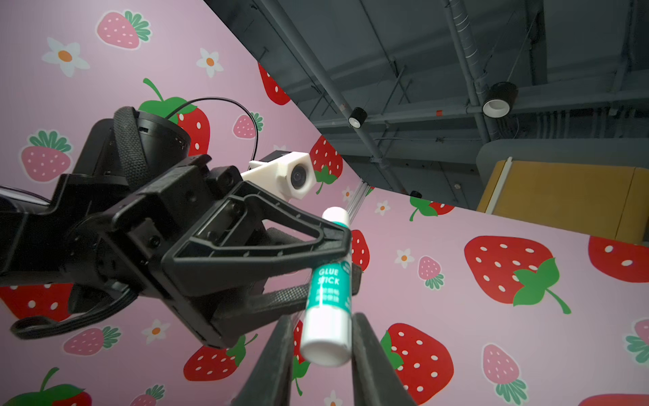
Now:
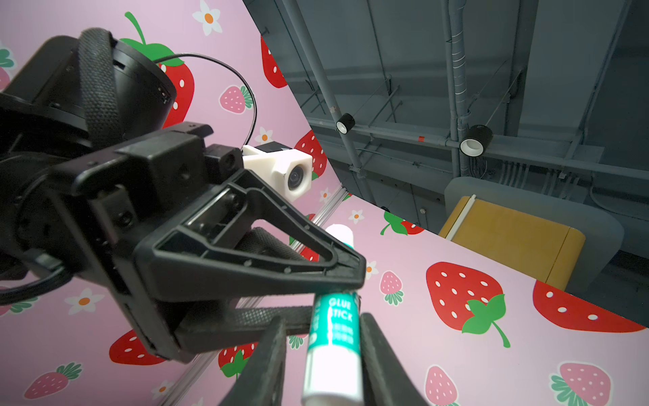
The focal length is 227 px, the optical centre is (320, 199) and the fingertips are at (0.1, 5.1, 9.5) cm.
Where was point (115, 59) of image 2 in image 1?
[140, 126]
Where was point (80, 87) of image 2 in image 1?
[118, 154]
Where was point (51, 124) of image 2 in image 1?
[108, 187]
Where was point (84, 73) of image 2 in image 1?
[119, 143]
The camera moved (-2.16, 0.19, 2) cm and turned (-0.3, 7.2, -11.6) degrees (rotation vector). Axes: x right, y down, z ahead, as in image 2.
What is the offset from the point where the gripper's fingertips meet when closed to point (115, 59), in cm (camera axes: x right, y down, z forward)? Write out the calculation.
Same point in image 1: (140, 126)
Lens distortion: small, but non-square pixels can throw off triangulation
Depth ≈ 12.8 cm
Right of the camera ≈ -11.6 cm
Down from the camera ≈ -7.4 cm
From the fingertips = (right, down, depth) − fingertips = (-11.6, -7.4, 12.8) − (0.1, 5.1, 9.5) = (-11.7, -12.5, 3.3) cm
Would closing now pinch that exact spot? no
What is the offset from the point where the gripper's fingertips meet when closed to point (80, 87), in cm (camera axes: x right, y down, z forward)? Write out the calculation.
Same point in image 1: (118, 154)
Lens distortion: small, but non-square pixels can throw off triangulation
Depth ≈ 12.6 cm
Right of the camera ≈ -13.4 cm
Down from the camera ≈ -5.8 cm
From the fingertips = (right, down, depth) − fingertips = (-13.4, -5.8, 12.6) − (0.1, 5.1, 9.5) = (-13.5, -10.9, 3.1) cm
Would closing now pinch that exact spot? no
